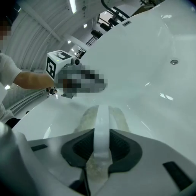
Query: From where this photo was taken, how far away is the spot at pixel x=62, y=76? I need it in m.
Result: 0.152 metres.
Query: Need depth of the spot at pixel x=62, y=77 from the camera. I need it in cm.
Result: 15.3 centimetres.
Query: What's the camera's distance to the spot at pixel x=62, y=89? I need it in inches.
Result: 7.1 inches.
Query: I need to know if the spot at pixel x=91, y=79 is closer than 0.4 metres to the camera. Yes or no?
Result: Yes.
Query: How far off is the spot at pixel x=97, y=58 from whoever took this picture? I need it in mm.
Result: 335 millimetres.
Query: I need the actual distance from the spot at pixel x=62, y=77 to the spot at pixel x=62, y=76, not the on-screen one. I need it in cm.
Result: 0.4 centimetres.
